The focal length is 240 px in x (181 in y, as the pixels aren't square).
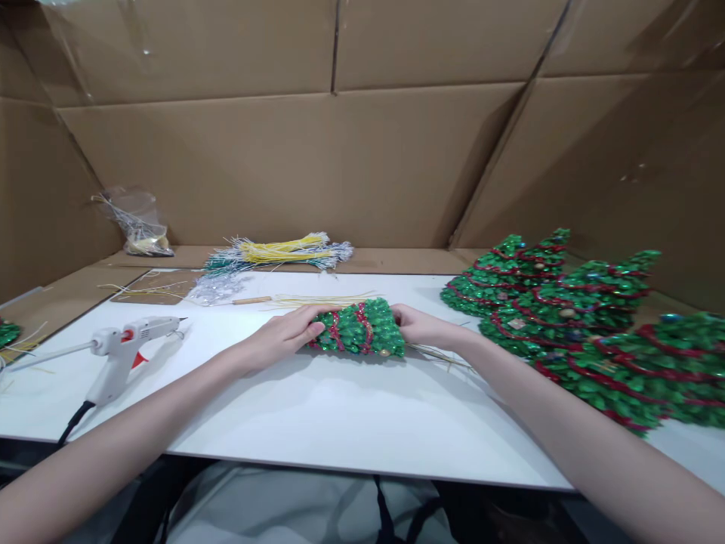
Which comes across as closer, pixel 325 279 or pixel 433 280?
pixel 325 279

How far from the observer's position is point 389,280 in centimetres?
54.9

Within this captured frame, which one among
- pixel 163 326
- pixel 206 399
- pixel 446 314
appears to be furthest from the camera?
pixel 446 314

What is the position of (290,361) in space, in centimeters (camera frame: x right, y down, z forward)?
(-9.5, 16.0, 30.5)

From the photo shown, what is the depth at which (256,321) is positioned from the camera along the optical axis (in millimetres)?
366

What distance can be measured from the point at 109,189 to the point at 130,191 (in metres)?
0.062

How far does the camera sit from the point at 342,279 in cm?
52.9

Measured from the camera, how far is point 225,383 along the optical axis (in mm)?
215

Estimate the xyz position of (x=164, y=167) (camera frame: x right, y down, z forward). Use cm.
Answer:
(-47.2, -34.3, 46.2)

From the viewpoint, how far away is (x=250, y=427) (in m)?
0.221

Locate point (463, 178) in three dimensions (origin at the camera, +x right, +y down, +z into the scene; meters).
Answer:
(0.216, -0.283, 0.630)

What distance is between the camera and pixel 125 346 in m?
0.203

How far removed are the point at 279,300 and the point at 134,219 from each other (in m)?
0.549

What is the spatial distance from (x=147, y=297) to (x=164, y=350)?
0.587ft

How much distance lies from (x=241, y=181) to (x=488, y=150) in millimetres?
558

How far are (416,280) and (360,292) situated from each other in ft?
0.460

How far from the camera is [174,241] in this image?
1.989ft

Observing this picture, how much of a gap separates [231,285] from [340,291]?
22.6 centimetres

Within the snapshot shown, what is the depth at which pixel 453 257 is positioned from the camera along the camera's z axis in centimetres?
70.6

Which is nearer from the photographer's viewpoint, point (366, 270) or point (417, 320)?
point (417, 320)

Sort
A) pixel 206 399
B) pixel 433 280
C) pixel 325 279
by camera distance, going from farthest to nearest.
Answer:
pixel 433 280 > pixel 325 279 > pixel 206 399

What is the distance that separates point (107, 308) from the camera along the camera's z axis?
1.040 ft

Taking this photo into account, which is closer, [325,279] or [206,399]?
[206,399]
